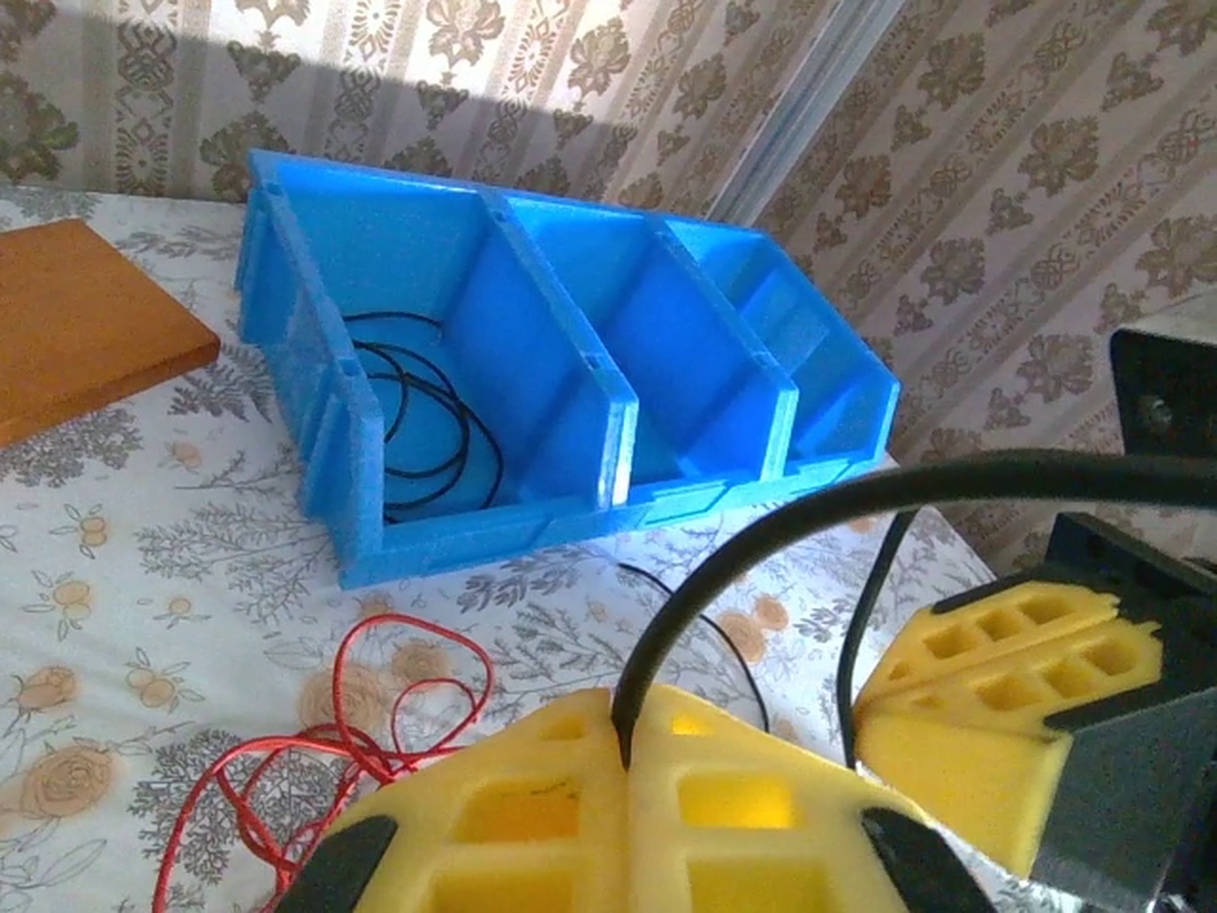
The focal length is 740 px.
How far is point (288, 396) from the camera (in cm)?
42.6
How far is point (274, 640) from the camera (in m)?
0.354
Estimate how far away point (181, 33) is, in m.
0.472
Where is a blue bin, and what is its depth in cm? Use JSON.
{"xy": [653, 366], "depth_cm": 60.4}
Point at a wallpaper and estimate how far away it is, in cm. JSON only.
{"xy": [1003, 194], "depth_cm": 71.7}
